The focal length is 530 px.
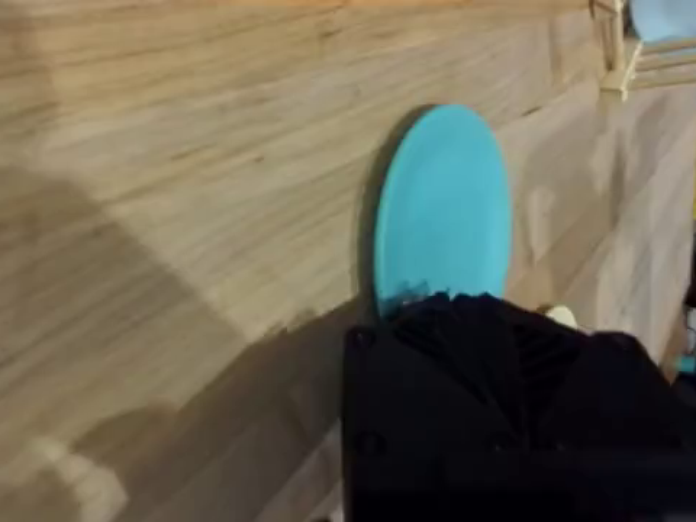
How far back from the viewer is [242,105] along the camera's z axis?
0.14 m

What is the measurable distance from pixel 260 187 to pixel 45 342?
68 mm

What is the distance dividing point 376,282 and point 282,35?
0.277ft

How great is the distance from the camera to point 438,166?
217 mm

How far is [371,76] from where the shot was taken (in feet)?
0.61

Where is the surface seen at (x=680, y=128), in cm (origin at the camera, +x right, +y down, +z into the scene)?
(44.4, -17.7, 72.4)

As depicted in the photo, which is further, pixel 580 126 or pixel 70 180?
pixel 580 126

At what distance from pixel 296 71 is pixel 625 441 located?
0.13 meters

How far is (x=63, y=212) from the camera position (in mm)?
107

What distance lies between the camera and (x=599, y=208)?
437mm

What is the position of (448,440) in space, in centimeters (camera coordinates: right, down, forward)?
(2.4, 4.3, 12.6)

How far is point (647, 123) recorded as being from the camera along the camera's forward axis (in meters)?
0.55

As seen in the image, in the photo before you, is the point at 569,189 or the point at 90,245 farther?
the point at 569,189

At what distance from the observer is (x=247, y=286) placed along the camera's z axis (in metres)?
0.15

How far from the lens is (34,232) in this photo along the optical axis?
0.338 feet

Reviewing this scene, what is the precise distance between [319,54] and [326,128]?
22 mm

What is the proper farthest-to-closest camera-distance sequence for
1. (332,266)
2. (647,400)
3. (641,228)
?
(641,228) > (332,266) > (647,400)
